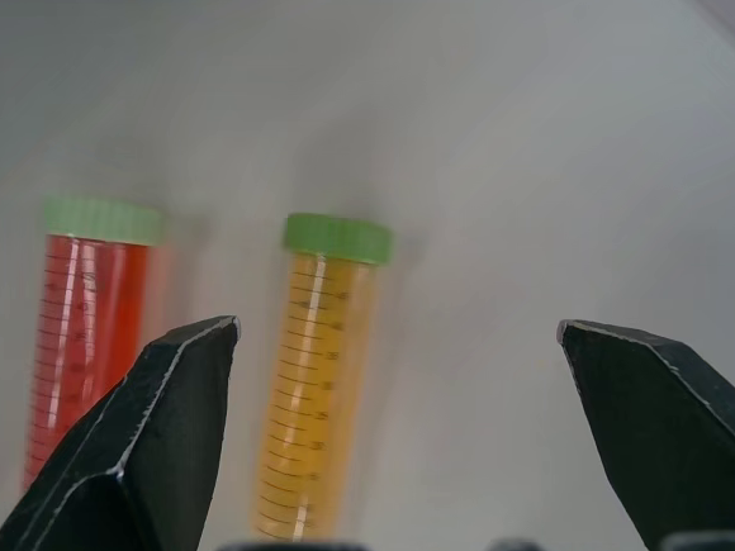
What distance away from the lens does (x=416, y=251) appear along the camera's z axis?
180mm

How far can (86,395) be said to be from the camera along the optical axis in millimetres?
156

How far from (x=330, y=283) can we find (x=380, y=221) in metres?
0.033

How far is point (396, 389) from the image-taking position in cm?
17.9

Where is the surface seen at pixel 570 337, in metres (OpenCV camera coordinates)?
(0.040, 0.012, 0.100)

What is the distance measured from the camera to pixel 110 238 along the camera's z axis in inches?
6.08

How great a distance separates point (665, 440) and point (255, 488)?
144mm

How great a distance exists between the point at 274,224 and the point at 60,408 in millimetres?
90

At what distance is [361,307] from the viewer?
16.8 centimetres

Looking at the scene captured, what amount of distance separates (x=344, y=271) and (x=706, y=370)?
0.353 ft

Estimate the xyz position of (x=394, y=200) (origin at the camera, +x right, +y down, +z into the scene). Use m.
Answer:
(0.010, -0.027, 0.180)

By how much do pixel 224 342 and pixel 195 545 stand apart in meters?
0.034

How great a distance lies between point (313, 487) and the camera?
168 mm

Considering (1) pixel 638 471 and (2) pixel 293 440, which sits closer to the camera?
(1) pixel 638 471

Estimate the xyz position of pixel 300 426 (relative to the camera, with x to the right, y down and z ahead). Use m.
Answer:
(-0.022, 0.050, 0.164)

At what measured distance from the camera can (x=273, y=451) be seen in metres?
0.168

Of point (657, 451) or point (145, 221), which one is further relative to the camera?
point (145, 221)

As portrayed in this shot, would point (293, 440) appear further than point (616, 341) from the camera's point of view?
Yes

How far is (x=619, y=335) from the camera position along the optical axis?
0.275ft

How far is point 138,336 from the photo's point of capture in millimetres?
168
